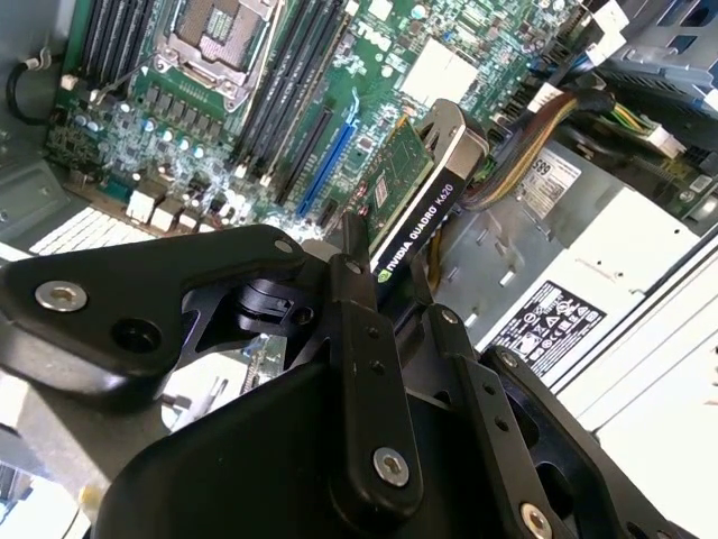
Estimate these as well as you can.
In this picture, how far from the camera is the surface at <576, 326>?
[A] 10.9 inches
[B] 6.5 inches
[A]

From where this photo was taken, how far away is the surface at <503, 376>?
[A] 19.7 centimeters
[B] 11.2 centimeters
[B]

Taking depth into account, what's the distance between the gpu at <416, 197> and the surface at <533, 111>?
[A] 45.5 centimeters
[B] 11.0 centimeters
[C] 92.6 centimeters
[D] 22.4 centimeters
[D]

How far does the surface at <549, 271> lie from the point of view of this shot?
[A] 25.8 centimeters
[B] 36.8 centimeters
[A]

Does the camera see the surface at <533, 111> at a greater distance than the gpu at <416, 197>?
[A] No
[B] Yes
[B]

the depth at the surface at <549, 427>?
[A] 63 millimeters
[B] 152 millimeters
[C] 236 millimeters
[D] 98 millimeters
[D]

